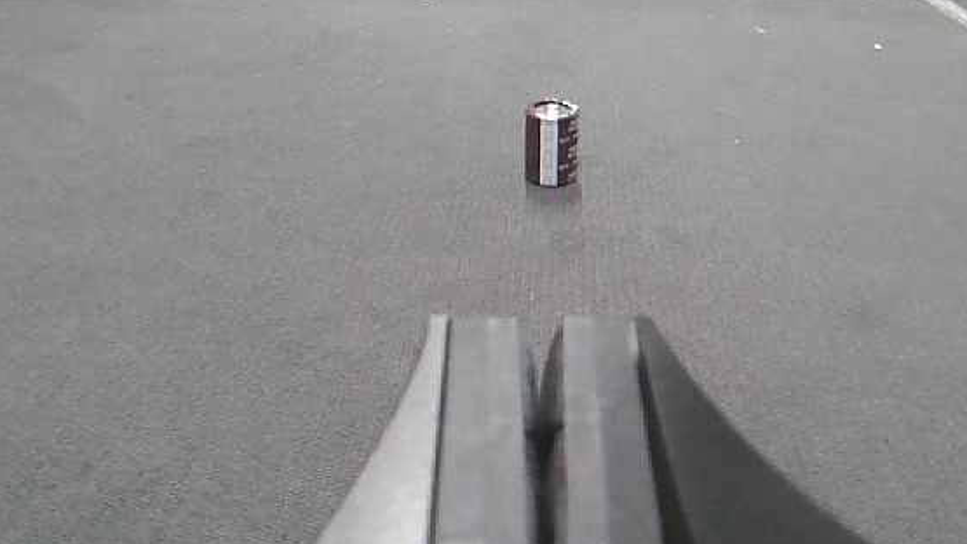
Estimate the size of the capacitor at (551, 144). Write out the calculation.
Physical size ≈ 4.9 cm
Edge pixels: (551, 100), (551, 187)
Size in the image = 187 - 100 = 87 px
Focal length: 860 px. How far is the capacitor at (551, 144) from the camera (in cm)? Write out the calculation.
Distance = focal length · physical size / size in the image = 860 · 4.9 / 87 = 48.4 cm
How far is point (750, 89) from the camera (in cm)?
62.3
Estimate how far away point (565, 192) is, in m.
0.47
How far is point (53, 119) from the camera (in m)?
0.54
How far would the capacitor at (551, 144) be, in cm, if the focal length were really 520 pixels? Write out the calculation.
Distance = focal length · physical size / size in the image = 520 · 4.9 / 87 = 29.3 cm
